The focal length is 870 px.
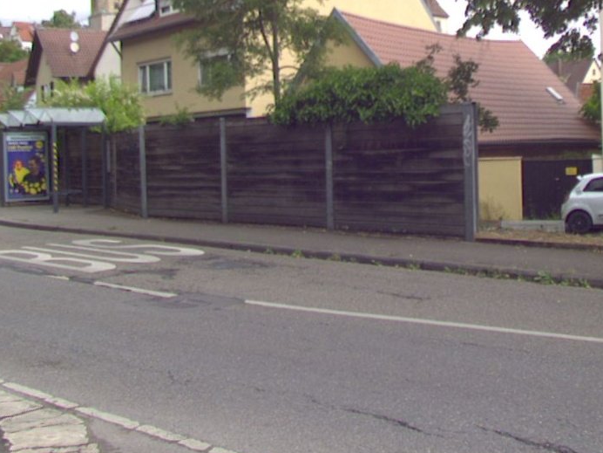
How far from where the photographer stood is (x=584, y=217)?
22.5m

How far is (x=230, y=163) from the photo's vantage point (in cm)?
1739

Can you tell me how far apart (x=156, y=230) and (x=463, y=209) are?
21.5ft

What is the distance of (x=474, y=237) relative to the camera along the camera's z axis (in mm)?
13170

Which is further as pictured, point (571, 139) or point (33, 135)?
point (571, 139)

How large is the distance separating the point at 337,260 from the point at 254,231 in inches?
158

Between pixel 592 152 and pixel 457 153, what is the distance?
19014 millimetres

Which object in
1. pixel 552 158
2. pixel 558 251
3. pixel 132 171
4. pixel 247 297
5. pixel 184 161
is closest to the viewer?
pixel 247 297

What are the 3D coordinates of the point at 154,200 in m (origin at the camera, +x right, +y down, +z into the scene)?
(-3.29, -0.58, 19.62)

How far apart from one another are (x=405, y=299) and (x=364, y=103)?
5.59 m

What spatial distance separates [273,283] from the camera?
1084 cm

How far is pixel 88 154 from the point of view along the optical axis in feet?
82.6

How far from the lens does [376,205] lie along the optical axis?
47.8 ft

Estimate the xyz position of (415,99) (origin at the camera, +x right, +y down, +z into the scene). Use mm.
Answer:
(1794, -1950, 13585)

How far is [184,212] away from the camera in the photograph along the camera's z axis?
18.6m

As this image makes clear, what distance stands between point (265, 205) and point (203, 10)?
4196 millimetres

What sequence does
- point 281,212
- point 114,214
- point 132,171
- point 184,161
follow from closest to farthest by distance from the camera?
1. point 281,212
2. point 184,161
3. point 132,171
4. point 114,214

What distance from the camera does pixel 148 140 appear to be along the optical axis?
1959 centimetres

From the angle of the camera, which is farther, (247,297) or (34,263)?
(34,263)

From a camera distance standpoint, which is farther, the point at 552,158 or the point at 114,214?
the point at 552,158

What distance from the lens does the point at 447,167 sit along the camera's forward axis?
44.2 feet

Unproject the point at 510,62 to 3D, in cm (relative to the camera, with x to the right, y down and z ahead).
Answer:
(884, -675, 3618)

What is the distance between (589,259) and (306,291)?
3.72 metres
